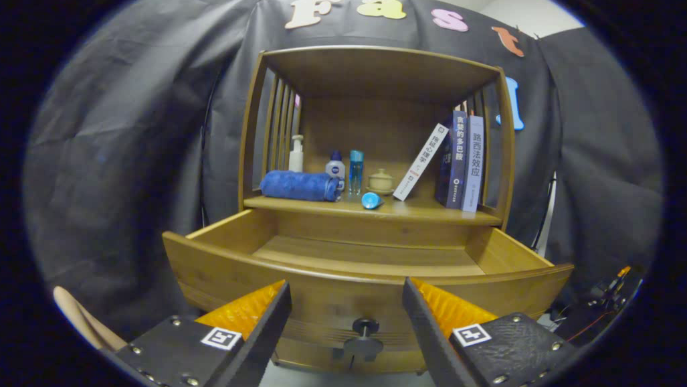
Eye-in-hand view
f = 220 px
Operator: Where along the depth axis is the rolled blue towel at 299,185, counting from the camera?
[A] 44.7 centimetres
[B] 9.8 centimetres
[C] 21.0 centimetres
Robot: A
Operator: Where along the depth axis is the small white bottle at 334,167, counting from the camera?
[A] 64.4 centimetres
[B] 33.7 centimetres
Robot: A
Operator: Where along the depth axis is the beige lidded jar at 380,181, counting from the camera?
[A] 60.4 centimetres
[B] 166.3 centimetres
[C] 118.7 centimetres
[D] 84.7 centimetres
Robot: A
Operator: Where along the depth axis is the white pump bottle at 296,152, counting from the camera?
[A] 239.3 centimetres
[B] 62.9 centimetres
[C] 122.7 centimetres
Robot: B
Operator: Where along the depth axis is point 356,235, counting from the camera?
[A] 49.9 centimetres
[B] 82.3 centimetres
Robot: A
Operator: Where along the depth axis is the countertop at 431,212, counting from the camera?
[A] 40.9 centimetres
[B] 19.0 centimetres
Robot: A
